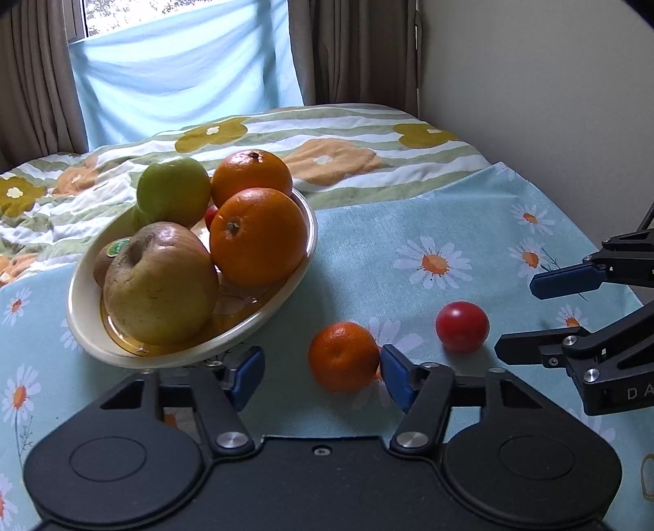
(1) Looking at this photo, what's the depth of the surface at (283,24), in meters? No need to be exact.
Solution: The depth of the surface at (283,24) is 1.00 meters.
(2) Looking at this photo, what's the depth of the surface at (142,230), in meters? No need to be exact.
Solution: The depth of the surface at (142,230) is 0.16 meters.
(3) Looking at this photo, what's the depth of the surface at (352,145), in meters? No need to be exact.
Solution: The depth of the surface at (352,145) is 0.77 meters.
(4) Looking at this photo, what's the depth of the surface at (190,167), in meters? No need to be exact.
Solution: The depth of the surface at (190,167) is 0.18 meters.
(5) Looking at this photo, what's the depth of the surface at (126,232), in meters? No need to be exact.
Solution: The depth of the surface at (126,232) is 0.23 meters.
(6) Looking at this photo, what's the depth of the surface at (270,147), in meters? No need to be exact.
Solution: The depth of the surface at (270,147) is 0.81 meters.
